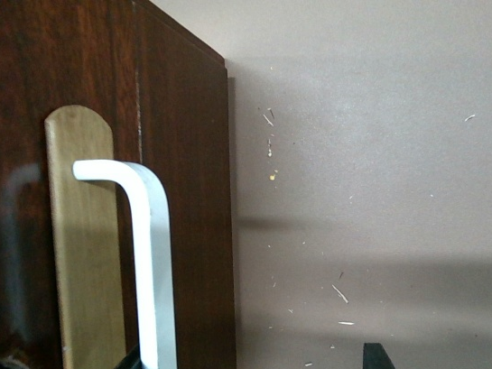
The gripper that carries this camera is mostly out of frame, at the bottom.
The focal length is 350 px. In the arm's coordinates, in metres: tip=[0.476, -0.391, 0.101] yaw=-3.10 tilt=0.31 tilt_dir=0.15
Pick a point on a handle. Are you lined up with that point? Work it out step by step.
Handle: at (155, 271)
Spot straight below the gripper: (312, 284)
Offset right in the image ~ -0.027 m
Offset up in the image ~ 0.047 m
Image right, in the arm's axes = (cos(yaw), sin(yaw)) = (cos(-3.10), sin(-3.10)) = (-0.999, -0.042)
Image up, in the arm's axes = (-sin(yaw), cos(yaw)) = (0.042, -0.999)
Move = offset right * image right + offset up * image up = -0.027 * (-0.999, -0.042) + 0.047 * (0.042, -0.999) = (0.029, -0.046) m
Target = tip + move = (0.476, -0.391) + (0.029, -0.046) = (0.505, -0.437) m
Distance to move = sqrt(0.029**2 + (-0.046)**2) = 0.054 m
Lined up (within 0.02 m)? 0.054 >= 0.02, so no
